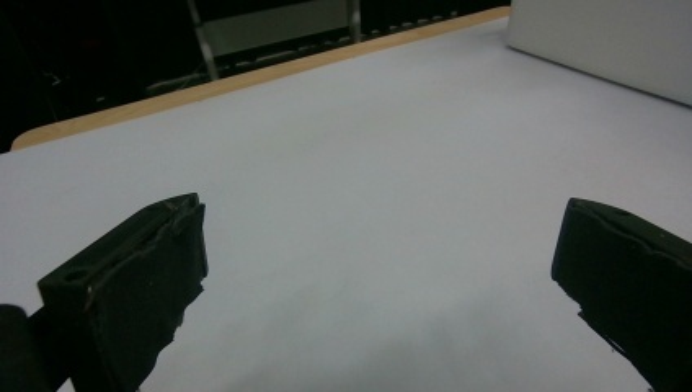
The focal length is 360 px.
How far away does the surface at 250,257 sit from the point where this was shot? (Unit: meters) 0.22m
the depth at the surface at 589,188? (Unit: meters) 0.25m
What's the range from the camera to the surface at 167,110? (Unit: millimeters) 381mm
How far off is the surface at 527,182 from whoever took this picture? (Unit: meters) 0.26m
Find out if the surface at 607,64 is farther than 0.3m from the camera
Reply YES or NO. YES
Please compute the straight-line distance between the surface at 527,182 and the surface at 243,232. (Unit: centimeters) 20cm
